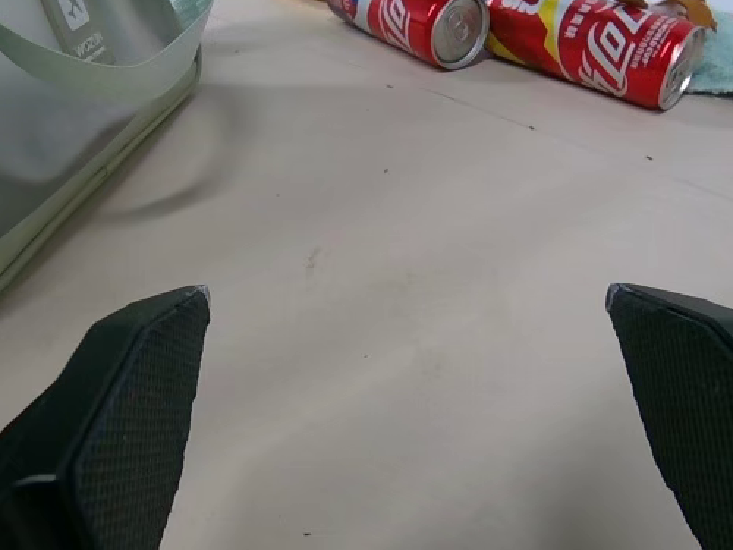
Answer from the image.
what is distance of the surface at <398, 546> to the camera 15.1 cm
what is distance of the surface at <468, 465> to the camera 16.9 cm
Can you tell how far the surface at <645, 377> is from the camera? 9.2 cm
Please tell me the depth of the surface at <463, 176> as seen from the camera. 30.0 cm
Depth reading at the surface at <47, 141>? 22.7 cm
